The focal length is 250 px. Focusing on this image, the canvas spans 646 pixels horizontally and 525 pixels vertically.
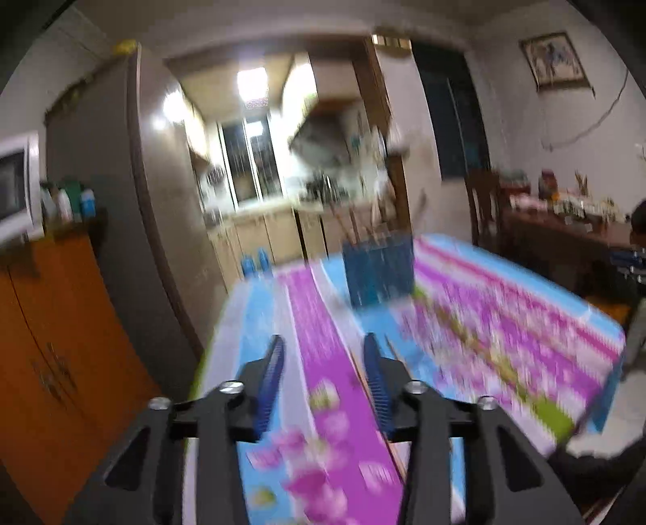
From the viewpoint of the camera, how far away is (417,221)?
169.4cm

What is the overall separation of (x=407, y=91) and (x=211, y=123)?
2.86 metres

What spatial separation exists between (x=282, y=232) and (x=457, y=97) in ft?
8.59

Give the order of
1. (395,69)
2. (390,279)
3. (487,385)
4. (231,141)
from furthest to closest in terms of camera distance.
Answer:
(231,141)
(395,69)
(390,279)
(487,385)

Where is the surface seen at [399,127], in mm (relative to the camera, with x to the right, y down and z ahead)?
(523, -1006, 1416)

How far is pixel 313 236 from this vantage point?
7.411 ft

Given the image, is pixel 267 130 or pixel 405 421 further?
pixel 267 130

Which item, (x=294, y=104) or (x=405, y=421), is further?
(x=294, y=104)

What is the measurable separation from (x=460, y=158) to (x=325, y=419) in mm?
2242

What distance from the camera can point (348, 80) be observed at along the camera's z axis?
1516 mm

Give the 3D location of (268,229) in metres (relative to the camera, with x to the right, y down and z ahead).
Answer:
(-0.696, -0.591, 3.151)

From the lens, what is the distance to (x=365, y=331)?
440 millimetres

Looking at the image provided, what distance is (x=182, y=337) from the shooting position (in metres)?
0.85

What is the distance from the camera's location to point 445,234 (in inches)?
71.27

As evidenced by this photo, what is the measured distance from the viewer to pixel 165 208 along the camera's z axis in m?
0.80

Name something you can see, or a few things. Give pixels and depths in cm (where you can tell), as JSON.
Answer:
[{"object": "blue utensil holder", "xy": [378, 271], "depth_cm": 48.2}, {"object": "flowered tablecloth", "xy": [505, 323], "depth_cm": 35.3}, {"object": "chopstick", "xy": [394, 456], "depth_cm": 20.7}, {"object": "white microwave", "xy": [16, 190]}, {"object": "tall fridge", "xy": [109, 194]}, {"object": "orange cabinet", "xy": [61, 343]}]

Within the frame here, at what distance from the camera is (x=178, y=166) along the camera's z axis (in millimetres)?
946

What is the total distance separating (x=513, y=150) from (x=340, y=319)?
246.6 centimetres
